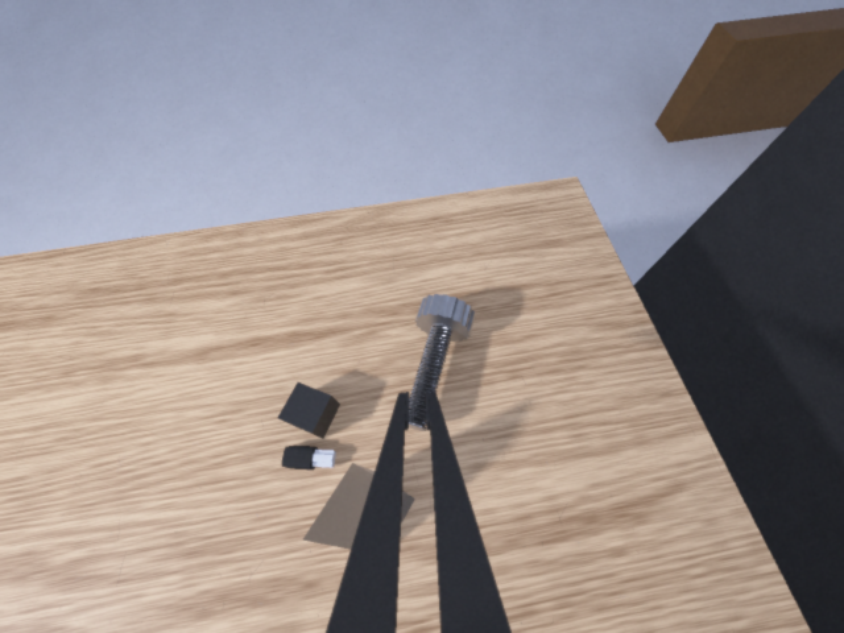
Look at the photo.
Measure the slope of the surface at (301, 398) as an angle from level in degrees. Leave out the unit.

0

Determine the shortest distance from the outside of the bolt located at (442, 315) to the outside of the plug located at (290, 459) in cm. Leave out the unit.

6

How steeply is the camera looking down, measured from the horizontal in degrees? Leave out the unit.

63

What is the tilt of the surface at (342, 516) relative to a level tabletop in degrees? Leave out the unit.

69

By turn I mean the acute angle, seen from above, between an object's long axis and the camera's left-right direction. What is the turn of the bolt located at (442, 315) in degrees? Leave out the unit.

74

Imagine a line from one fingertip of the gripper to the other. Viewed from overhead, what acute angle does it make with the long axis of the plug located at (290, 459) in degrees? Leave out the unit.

4

